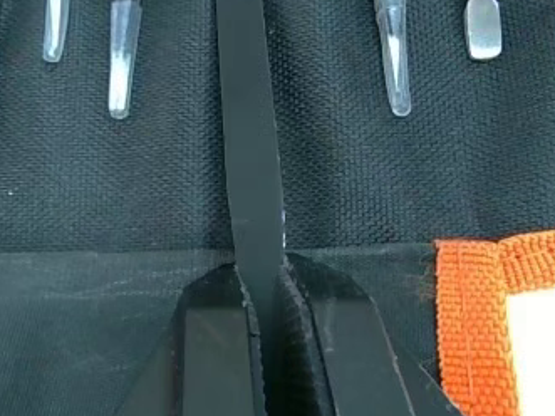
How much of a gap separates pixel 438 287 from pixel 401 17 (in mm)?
50

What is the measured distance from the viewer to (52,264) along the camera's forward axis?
0.363 ft

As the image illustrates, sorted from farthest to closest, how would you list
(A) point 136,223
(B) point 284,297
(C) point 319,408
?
(A) point 136,223, (B) point 284,297, (C) point 319,408

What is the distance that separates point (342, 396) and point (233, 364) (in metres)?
0.011

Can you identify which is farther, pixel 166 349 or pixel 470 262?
pixel 470 262

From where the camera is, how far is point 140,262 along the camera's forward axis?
0.361 ft

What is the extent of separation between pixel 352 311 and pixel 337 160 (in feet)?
0.143

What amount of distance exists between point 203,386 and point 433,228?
6.1 centimetres

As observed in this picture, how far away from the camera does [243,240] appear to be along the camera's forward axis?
0.100 metres

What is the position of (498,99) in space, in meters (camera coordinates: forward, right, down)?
(0.122, 0.039, -0.019)

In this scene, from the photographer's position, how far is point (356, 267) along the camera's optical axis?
0.361 ft

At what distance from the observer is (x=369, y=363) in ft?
0.228

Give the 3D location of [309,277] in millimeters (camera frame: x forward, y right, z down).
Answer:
(88, 4, 9)

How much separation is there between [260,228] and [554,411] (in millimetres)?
56

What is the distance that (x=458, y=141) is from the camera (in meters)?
0.119

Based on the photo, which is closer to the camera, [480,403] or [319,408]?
[319,408]

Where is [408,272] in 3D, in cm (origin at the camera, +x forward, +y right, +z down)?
(11.0, 2.1, 1.0)

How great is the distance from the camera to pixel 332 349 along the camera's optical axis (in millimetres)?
70

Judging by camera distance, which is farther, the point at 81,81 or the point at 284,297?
the point at 81,81

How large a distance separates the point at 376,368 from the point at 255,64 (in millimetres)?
64

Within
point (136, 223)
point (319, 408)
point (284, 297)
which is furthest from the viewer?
point (136, 223)

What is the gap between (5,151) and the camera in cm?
11.8

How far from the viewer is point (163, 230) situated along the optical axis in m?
0.112
